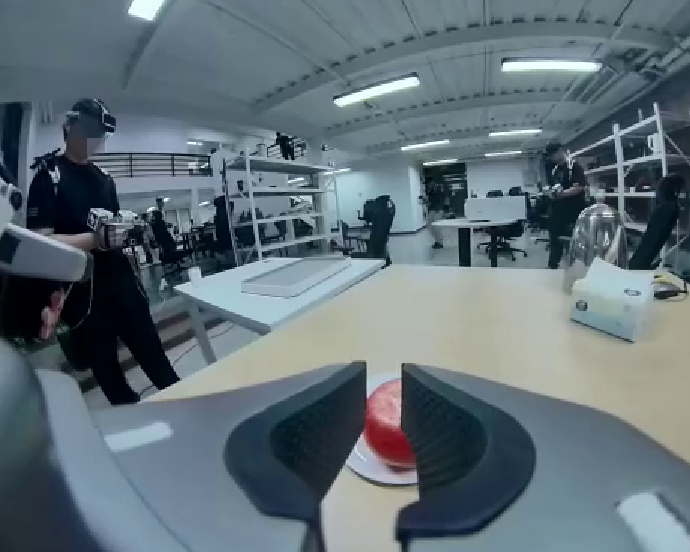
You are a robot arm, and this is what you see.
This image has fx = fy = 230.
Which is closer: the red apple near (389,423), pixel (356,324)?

red apple near (389,423)

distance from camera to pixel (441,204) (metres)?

4.572

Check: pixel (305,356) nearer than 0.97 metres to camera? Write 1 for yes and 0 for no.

1

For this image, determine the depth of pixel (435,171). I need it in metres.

4.532

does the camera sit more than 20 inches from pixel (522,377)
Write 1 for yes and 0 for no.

0

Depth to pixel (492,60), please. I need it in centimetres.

174.6

